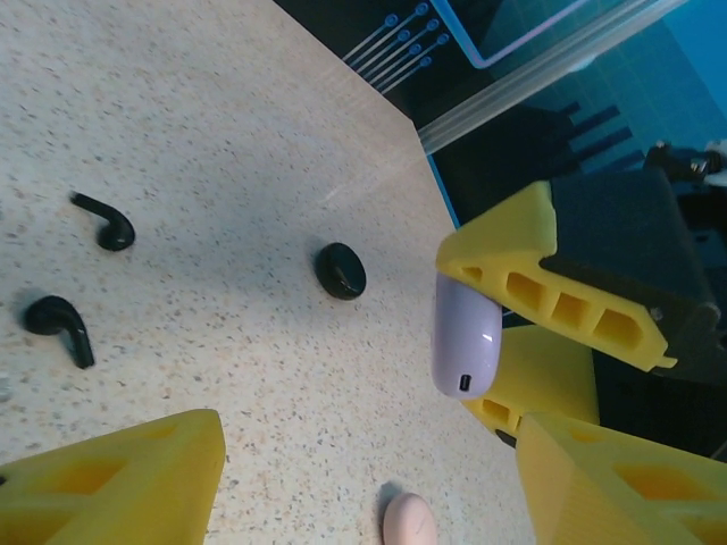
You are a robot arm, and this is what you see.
### From end to end, how long is the lavender case located at (466, 342)?
3.5 centimeters

### What's the grasp width for the lavender case located at (466, 342)?
2.0 centimeters

